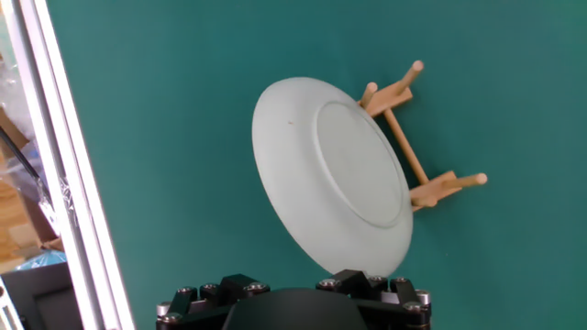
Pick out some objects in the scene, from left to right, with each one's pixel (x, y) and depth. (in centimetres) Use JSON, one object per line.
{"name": "clear plastic bag", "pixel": [12, 171], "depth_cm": 89.0}
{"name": "clear plastic bag", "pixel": [13, 101], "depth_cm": 94.0}
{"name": "cardboard box", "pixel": [25, 230], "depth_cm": 120.5}
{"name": "white plate", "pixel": [328, 171], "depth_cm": 31.4}

